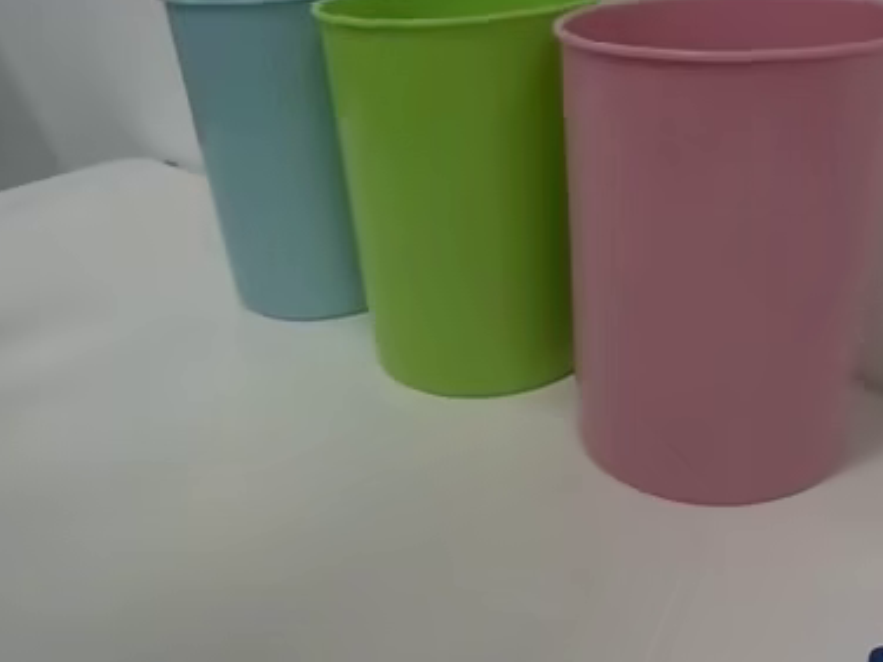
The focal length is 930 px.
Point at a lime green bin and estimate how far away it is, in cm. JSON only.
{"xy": [449, 127], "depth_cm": 48.7}
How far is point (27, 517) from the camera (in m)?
0.496
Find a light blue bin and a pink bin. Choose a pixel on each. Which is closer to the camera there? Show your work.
Light blue bin: at (254, 76), depth ≈ 58.6 cm
Pink bin: at (726, 200), depth ≈ 38.9 cm
Depths: 38.9 < 58.6
Answer: pink bin
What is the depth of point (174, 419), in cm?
57.7
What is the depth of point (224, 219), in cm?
67.1
